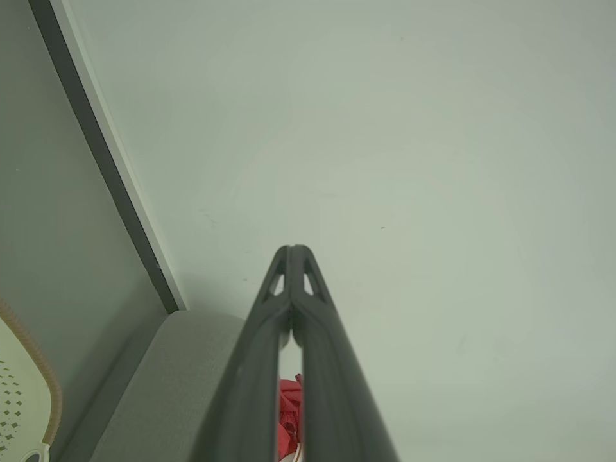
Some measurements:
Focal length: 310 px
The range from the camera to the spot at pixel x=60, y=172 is 53.6 centimeters.
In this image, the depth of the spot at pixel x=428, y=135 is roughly 51.6 centimeters.
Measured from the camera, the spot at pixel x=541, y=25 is 42.5 centimeters away.
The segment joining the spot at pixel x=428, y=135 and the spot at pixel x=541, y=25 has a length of 19.4 centimeters.
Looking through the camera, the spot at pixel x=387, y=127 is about 52.5 centimeters away.
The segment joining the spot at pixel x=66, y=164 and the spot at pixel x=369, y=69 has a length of 56.7 centimeters.
